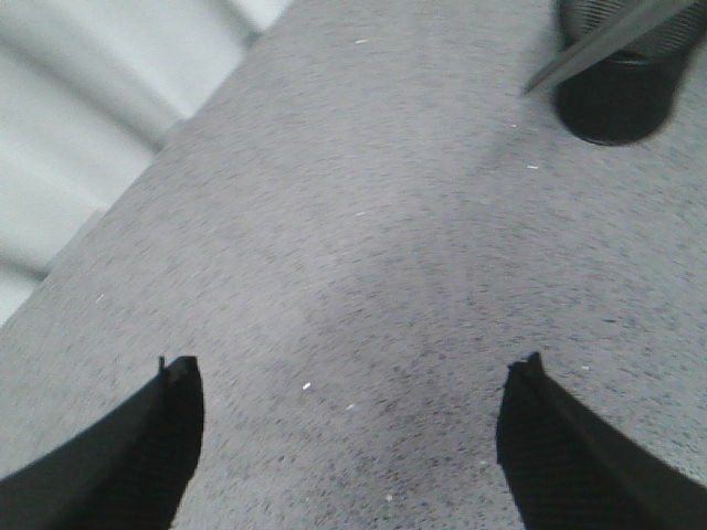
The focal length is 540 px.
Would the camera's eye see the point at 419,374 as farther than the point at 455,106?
No

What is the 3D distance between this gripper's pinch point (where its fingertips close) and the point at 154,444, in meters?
0.043

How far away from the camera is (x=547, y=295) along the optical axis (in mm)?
372

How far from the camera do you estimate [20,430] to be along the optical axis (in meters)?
0.439

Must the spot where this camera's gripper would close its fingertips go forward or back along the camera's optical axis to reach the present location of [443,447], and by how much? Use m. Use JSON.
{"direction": "forward", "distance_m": 0.239}

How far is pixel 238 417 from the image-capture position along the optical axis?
39.8cm

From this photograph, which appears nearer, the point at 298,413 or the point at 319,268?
the point at 298,413

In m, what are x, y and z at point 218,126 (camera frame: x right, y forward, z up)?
(-0.124, 0.498, 0.106)

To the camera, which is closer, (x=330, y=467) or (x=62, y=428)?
(x=330, y=467)

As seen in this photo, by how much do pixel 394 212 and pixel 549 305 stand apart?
0.431 feet

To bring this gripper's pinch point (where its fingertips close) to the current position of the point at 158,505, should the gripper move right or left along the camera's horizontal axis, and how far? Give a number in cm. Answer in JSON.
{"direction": "left", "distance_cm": 3.1}

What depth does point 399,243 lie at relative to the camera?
413 millimetres

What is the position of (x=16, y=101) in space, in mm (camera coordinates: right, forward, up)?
(-232, 377, 97)

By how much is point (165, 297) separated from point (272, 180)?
13.1 centimetres

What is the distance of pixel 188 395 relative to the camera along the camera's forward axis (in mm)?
100

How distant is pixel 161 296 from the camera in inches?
17.73

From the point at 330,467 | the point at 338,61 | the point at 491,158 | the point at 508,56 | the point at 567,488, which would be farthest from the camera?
the point at 338,61

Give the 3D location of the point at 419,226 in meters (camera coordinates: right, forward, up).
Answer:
(0.049, 0.413, 0.012)

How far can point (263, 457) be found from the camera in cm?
38.3

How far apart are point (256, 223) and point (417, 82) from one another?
0.588 feet

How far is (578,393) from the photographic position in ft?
1.135

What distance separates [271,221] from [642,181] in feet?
0.912

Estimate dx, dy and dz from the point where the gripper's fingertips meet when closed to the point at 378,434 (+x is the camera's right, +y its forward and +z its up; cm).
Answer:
(1.7, 25.1, -9.6)

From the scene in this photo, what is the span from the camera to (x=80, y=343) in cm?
45.4

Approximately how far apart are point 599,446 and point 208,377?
37.2cm

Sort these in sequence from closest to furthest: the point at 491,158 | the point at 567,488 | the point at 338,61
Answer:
the point at 567,488 → the point at 491,158 → the point at 338,61

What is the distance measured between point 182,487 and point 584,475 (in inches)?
2.74
